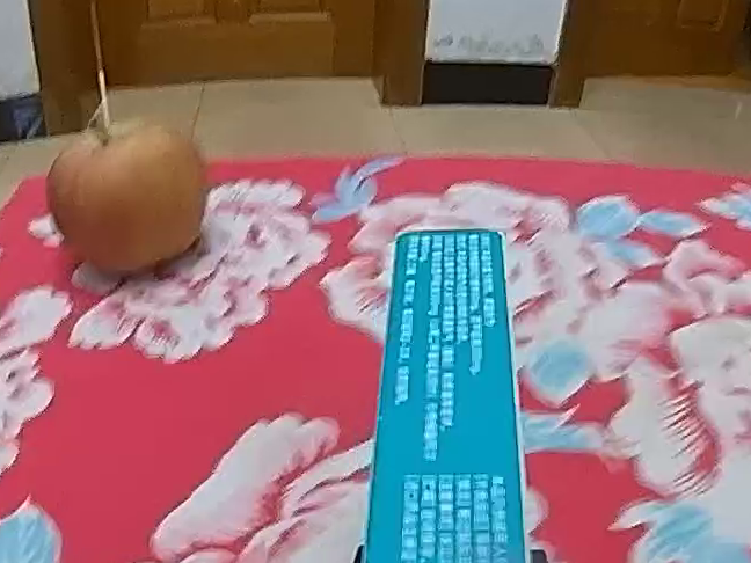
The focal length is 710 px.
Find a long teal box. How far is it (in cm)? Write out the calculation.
Location: (450, 479)
Edge pixels: (364, 535), (526, 535)
Size in pixels = 526 - 364 = 162 px
Actual size: about 2.0 cm
Depth = focal length * actual size / size in pixels = 710 * 2.0 / 162 = 8.8 cm
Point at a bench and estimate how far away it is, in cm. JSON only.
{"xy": [192, 432], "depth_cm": 22.6}
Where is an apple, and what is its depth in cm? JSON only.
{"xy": [125, 192], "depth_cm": 24.9}
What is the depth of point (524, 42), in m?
1.702
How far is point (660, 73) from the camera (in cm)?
215.9
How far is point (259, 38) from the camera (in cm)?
172.4
